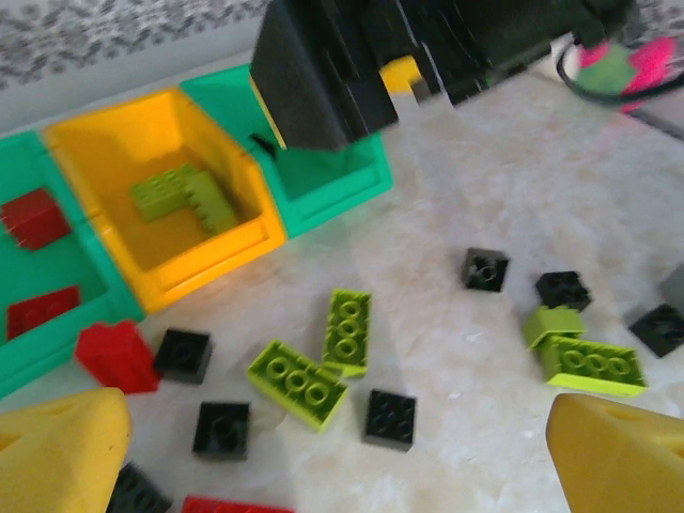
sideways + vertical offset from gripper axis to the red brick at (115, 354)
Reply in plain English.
To line the gripper up with the red brick at (115, 354) in its own frame, it should move 0.129 m left and 0.084 m down.

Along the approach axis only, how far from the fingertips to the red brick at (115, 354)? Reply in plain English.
Along where the gripper points, the separation between its tips and the red brick at (115, 354) is 0.124 m.

